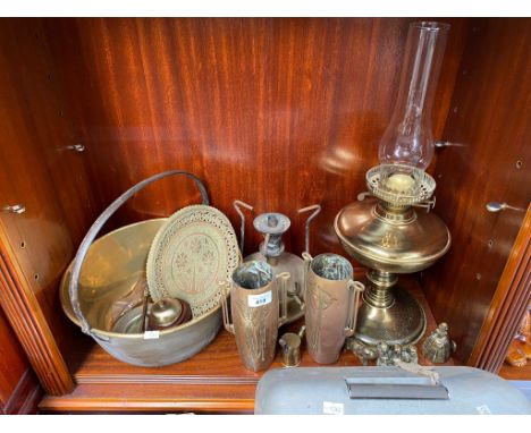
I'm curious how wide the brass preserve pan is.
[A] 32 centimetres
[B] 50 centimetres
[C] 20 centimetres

A

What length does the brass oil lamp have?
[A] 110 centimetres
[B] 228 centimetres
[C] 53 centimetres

C

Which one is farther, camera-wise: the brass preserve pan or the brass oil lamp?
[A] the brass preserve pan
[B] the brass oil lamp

A

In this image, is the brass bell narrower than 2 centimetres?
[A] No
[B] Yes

A

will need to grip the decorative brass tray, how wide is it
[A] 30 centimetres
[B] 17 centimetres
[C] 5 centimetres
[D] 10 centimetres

B

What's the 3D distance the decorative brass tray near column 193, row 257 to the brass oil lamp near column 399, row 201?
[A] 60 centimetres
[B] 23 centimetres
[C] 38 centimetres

C

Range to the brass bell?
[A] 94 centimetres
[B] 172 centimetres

A

